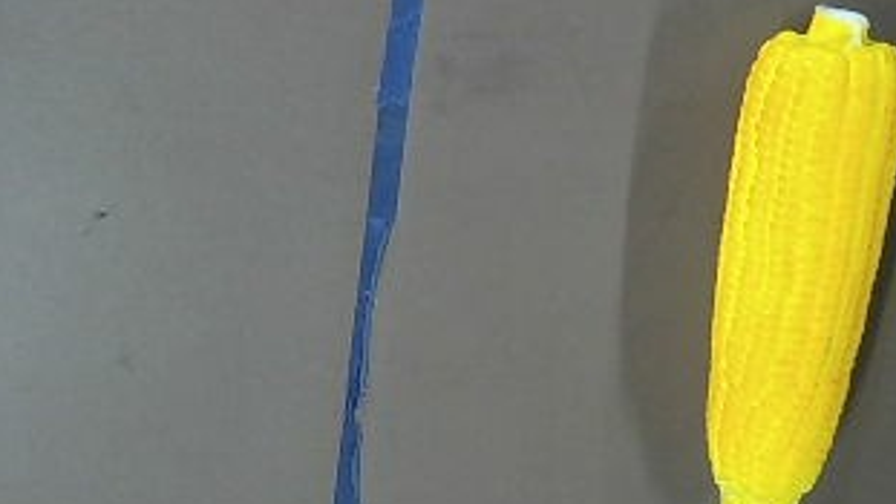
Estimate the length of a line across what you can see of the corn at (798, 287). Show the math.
True span ≈ 4.7 cm
Edge pixels: (719, 273), (869, 300)
Span in pixels = sqrt((869 - 719)^2 + (300 - 273)^2) = 152 px
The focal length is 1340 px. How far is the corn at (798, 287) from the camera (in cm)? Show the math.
Distance = focal length * true span / span in pixels = 1340 * 4.7 / 152 = 41.4 cm
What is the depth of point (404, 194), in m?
0.450
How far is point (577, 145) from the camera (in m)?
0.449
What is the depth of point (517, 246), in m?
0.456
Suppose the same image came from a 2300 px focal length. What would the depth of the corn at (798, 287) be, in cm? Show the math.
Distance = focal length * true span / span in pixels = 2300 * 4.7 / 152 = 71.1 cm
